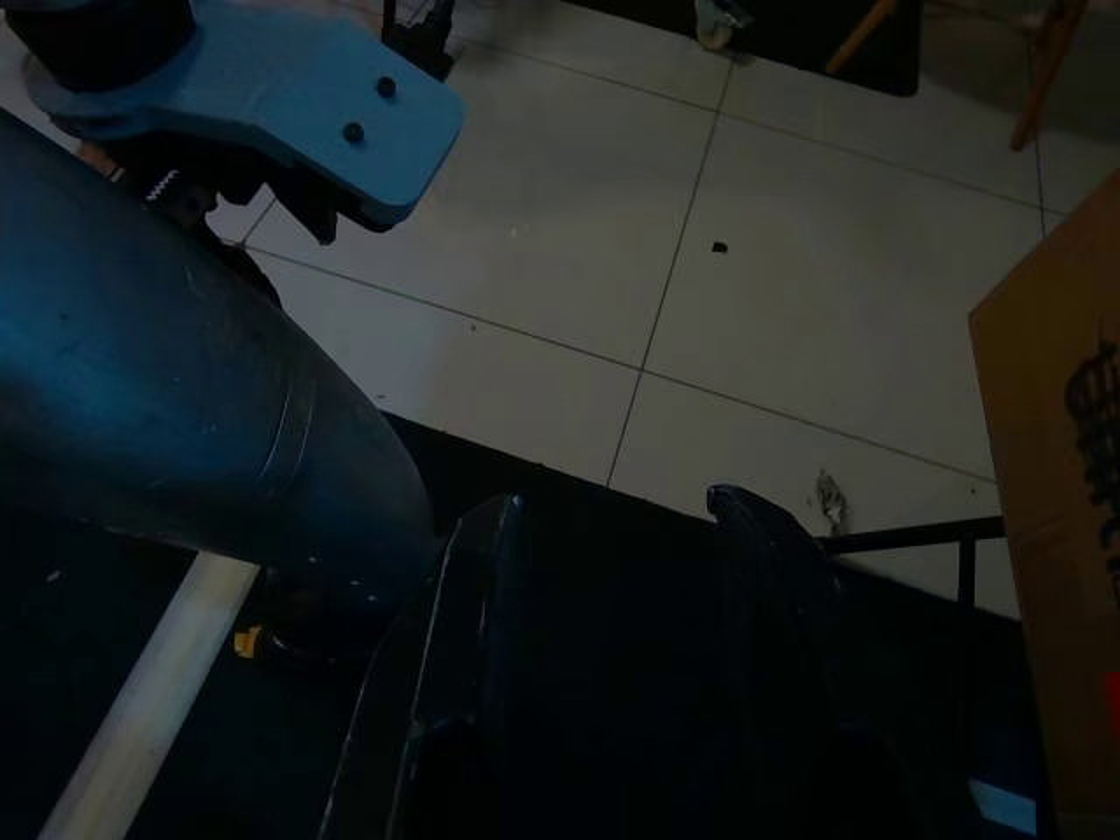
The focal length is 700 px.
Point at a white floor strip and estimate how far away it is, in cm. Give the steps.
Location: (118, 769)
Endpoints: (122, 688), (182, 721)
Size in pixels = √((182 - 122)² + (721 - 688)²) = 68 px
Actual size ≈ 7.0 cm
Distance = focal length · actual size / size in pixels = 700 · 7.0 / 68 = 72.1 cm
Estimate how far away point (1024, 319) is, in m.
0.433
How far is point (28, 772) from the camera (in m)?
0.652
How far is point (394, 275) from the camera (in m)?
1.007
